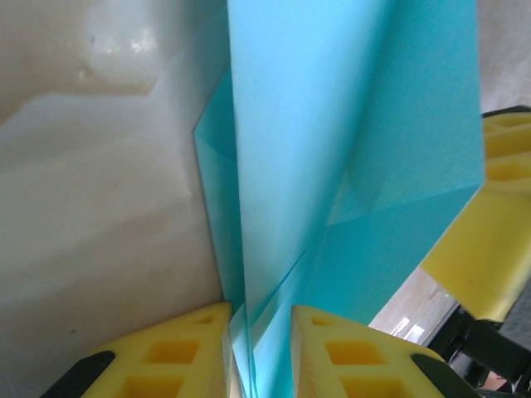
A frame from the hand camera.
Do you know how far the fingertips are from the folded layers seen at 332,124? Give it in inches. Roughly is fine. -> 2 in.
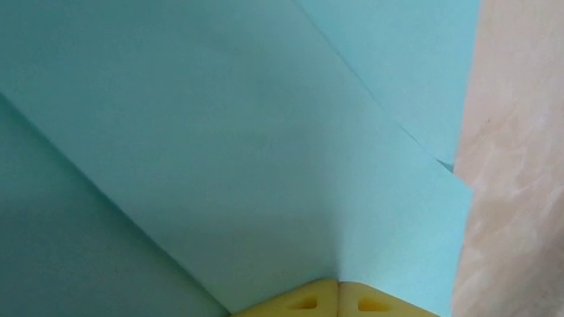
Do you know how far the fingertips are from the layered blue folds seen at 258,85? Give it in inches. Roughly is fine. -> 2 in.
